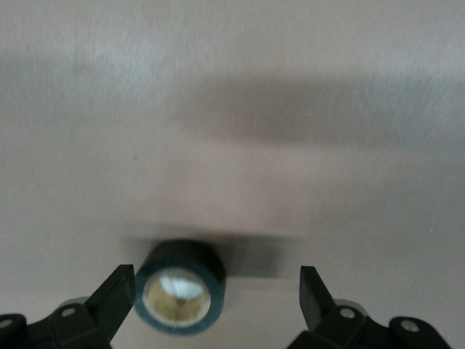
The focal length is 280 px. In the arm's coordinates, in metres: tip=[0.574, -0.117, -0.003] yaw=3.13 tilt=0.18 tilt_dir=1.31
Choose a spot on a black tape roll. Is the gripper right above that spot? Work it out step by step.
Black tape roll: at (179, 287)
Spot straight below the gripper: (217, 284)
Error right in the picture ≈ -0.019 m
Error up in the picture ≈ 0.007 m
Picture right, in the arm's axes = (cos(yaw), sin(yaw)) = (cos(3.13), sin(3.13)) = (-1.000, 0.012)
Picture up, in the arm's axes = (-sin(yaw), cos(yaw)) = (-0.012, -1.000)
Move = error right · picture right + error up · picture up = -0.019 · (-1.000, 0.012) + 0.007 · (-0.012, -1.000) = (0.019, -0.007) m
Goal = tip + move = (0.574, -0.117) + (0.019, -0.007) = (0.593, -0.124) m
Distance to move = √(0.019² + (-0.007)²) = 0.02025 m
Lined up (within 0.02 m)? 0.02025 ≥ 0.02, so no
